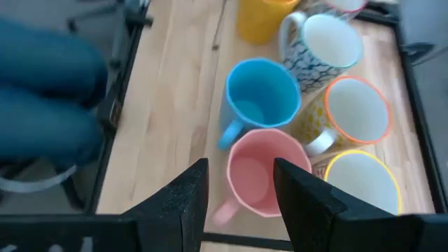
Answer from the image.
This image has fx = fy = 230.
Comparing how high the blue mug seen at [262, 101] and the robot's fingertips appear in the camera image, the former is higher.
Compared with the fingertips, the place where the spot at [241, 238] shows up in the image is lower.
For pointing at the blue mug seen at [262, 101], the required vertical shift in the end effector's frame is down.
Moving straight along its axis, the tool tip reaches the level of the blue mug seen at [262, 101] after 22 cm.
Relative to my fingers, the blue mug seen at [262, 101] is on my right.
